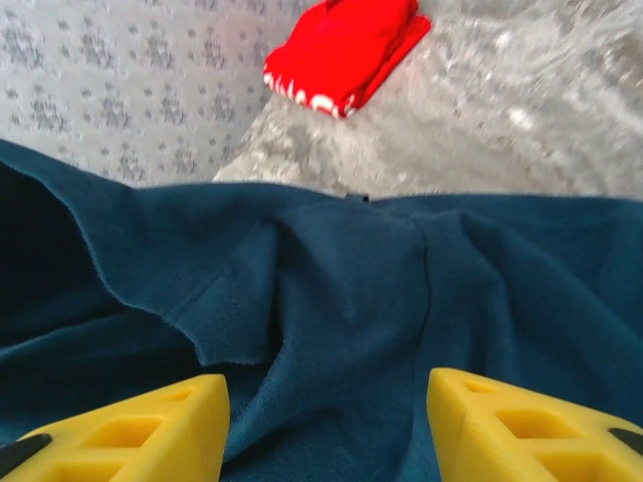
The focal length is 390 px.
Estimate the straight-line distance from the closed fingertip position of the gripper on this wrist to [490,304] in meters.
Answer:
0.149

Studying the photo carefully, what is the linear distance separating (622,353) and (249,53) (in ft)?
2.212

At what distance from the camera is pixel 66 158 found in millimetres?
581

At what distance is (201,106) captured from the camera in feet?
2.176

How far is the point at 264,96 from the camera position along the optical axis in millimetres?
718

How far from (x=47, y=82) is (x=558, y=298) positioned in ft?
2.148

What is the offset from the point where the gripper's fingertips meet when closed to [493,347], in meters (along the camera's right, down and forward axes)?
(0.089, 0.021, 0.113)

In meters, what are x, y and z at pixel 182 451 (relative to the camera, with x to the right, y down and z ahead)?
(-0.024, 0.036, 0.067)

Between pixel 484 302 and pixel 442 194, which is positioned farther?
pixel 442 194

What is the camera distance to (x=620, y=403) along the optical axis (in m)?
0.186

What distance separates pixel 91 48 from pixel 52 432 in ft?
2.096

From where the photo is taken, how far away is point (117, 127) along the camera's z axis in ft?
1.979

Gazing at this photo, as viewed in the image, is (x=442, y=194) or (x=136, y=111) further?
(x=136, y=111)

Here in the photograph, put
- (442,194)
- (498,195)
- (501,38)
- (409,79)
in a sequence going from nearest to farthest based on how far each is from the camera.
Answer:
1. (498,195)
2. (442,194)
3. (501,38)
4. (409,79)

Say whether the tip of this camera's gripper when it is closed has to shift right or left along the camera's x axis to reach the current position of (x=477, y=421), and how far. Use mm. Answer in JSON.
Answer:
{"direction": "right", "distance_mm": 25}

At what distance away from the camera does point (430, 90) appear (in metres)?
0.420

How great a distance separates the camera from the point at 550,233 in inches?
10.47

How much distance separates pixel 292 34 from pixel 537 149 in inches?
17.44

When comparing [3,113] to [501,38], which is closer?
[501,38]

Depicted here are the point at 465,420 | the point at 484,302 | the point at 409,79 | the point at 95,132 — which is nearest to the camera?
the point at 465,420

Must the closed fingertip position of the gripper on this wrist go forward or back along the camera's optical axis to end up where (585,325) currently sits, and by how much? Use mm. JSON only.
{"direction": "forward", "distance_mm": 105}

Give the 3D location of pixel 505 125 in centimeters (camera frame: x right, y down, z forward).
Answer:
(15.9, -10.1, 33.9)

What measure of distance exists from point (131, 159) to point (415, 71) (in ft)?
1.507

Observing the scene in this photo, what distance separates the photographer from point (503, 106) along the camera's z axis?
13.77 inches

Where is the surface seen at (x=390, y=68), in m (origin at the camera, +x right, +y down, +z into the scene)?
(0.082, -0.209, 0.473)

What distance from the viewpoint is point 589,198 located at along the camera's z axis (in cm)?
26.0

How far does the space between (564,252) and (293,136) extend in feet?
1.279
